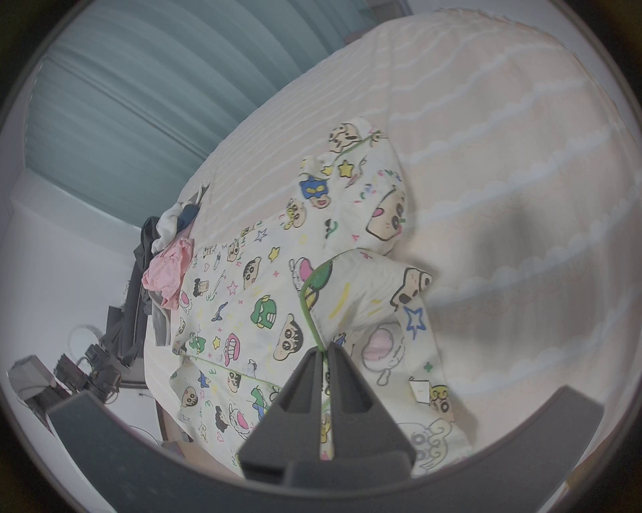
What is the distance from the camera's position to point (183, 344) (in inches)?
11.17

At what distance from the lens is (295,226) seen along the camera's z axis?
23.4 cm

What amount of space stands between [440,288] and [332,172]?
196 mm

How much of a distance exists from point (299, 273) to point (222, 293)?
0.611 ft

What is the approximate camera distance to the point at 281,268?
0.226 m

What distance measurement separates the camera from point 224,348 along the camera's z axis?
0.238 meters

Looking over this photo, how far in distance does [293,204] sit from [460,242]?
0.666 feet

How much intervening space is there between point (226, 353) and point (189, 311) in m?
0.190

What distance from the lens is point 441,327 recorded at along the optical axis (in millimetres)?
119

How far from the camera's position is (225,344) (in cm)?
24.1

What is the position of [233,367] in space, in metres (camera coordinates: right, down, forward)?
(-0.129, 0.166, 0.213)

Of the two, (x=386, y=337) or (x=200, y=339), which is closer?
(x=386, y=337)

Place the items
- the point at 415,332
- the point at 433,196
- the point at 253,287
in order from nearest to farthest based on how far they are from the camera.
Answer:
1. the point at 415,332
2. the point at 433,196
3. the point at 253,287

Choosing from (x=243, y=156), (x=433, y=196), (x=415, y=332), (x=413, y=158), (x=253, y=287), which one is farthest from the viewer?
(x=243, y=156)

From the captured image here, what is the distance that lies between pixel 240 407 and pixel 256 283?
19.7cm

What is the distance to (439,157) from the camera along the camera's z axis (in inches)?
6.02

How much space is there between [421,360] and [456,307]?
0.170 ft

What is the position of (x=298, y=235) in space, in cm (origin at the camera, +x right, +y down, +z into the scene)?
(-2.9, -2.8, 22.5)

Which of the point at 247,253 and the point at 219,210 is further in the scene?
the point at 219,210

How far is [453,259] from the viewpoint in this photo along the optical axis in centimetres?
12.8

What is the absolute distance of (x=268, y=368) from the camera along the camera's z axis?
0.183m

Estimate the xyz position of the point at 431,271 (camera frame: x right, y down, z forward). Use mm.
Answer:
(97, 13, 136)

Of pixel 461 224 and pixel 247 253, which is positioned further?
pixel 247 253
